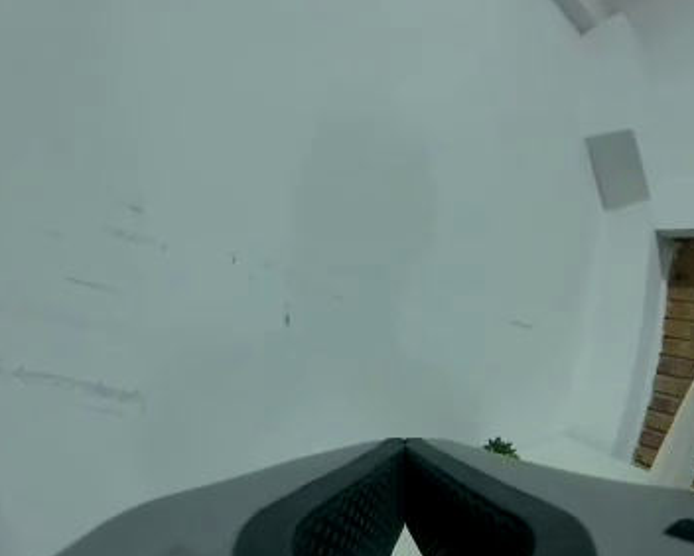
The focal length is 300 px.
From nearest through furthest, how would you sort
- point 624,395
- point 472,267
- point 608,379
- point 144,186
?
point 144,186 → point 472,267 → point 624,395 → point 608,379

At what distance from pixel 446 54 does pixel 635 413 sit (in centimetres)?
103.0

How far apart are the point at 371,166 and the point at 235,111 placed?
187 millimetres

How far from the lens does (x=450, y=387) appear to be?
46.3 centimetres

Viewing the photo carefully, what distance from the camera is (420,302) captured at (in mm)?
436

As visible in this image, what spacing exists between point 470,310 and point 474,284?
0.04m

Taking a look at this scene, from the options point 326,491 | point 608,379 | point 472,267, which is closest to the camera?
point 326,491

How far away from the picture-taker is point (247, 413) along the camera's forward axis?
0.34m

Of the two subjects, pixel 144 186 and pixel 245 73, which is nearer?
pixel 144 186

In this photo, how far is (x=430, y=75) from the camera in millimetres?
436

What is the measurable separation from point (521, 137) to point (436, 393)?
0.55 m

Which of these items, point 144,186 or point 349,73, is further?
point 349,73

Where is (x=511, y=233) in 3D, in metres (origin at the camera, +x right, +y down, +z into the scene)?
(0.316, -0.091, 0.519)

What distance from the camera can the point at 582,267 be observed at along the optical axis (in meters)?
0.64

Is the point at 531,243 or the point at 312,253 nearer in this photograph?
the point at 312,253

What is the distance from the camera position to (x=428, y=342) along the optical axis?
44.3 centimetres

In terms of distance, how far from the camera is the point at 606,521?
0.03m

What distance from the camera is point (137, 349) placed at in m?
0.29

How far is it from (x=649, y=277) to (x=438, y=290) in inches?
26.58

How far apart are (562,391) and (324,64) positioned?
2.875 feet

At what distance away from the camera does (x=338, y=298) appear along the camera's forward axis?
38.5 centimetres

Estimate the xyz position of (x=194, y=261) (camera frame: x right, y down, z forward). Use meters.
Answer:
(-0.168, -0.019, 0.318)

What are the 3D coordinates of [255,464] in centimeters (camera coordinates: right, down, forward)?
(-12.3, 23.2, 33.6)
